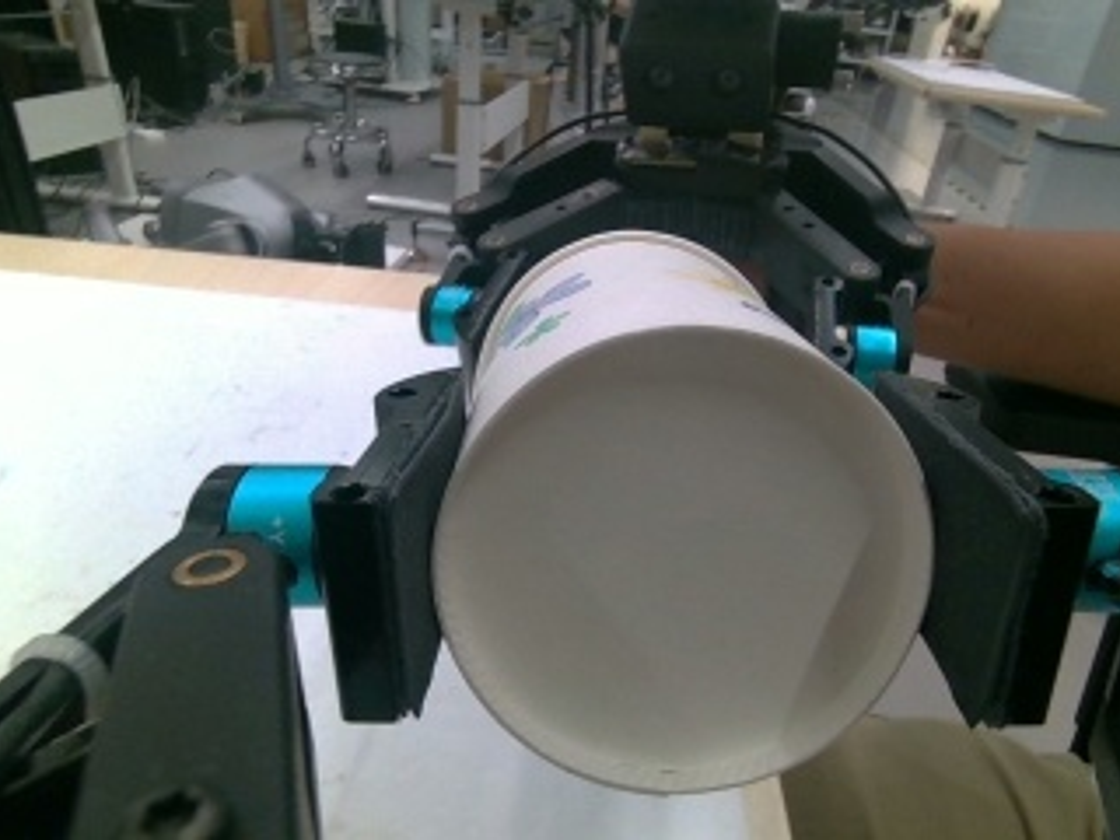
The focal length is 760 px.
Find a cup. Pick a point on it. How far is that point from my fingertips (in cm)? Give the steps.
Where the fingertips would meet: at (663, 470), depth ≈ 11.4 cm
Cup: at (684, 537), depth ≈ 8.0 cm
Forward = object depth - fingertip depth = 8.0 - 11.4 = -3.4 cm
Right of the fingertips ≈ -0.1 cm
Down from the fingertips ≈ 0.5 cm
Total distance = √(forward² + right² + down²) = √((-3.4)² + (-0.1)² + 0.5²) = 3.4 cm
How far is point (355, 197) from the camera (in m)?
2.84
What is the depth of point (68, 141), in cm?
210.5
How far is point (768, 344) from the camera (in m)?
0.08
